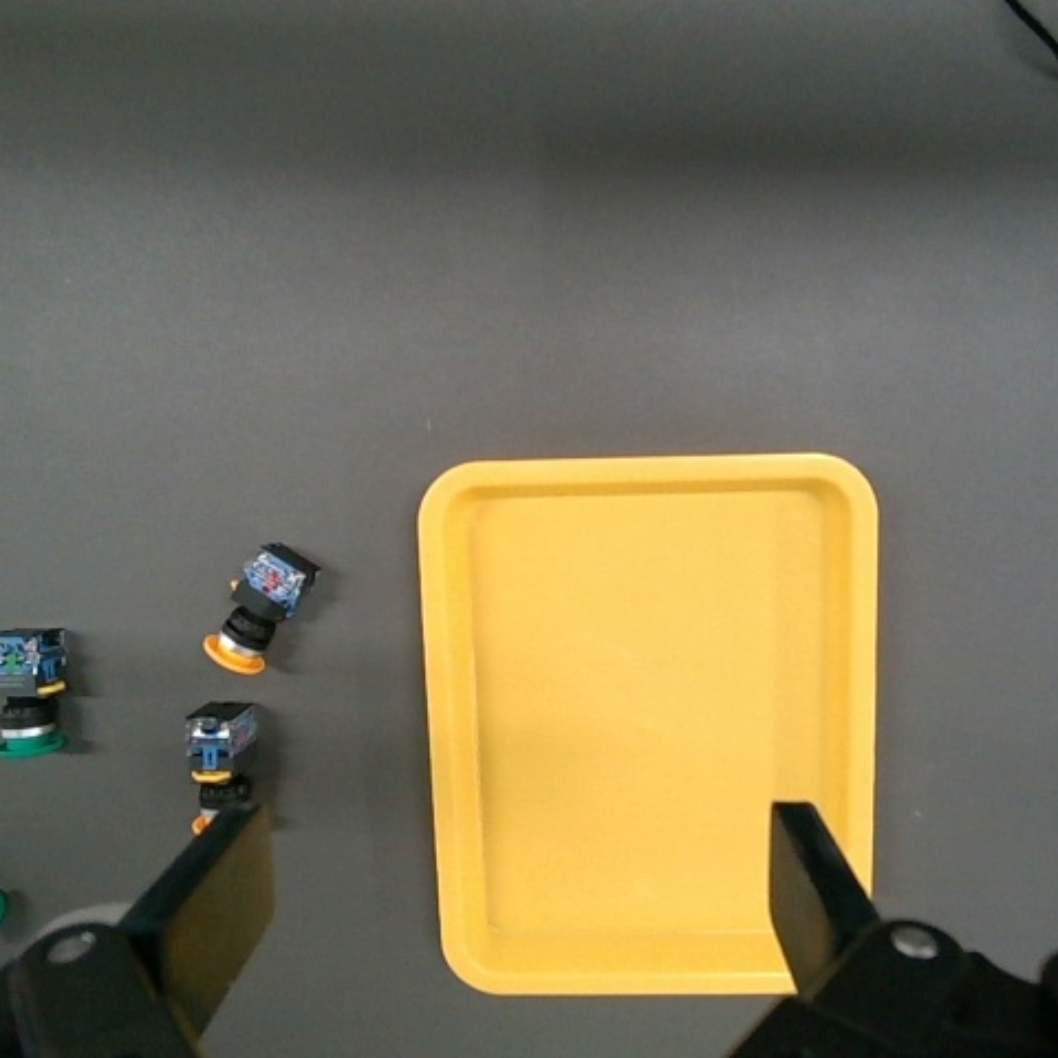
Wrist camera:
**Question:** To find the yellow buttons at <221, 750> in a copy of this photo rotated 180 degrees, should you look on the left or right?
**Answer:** right

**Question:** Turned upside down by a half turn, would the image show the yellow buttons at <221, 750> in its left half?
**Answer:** no

